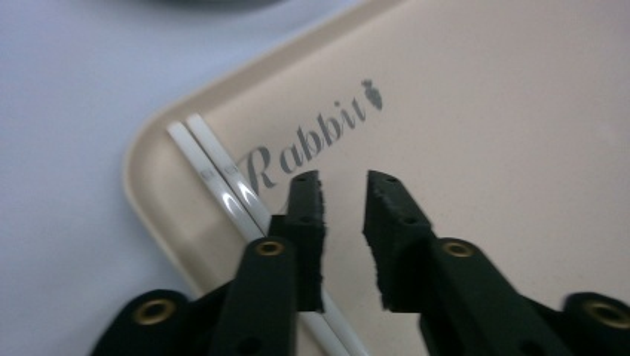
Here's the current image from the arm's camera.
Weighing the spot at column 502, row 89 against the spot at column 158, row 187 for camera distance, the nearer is the spot at column 158, row 187.
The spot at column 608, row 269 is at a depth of 15.0 centimetres.
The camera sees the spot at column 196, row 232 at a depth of 13.8 centimetres.
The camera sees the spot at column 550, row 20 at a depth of 22.6 centimetres.
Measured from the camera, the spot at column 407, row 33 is 20.4 centimetres away.
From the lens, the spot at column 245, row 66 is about 16.5 centimetres away.
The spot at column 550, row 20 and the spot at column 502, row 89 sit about 8.6 centimetres from each other.
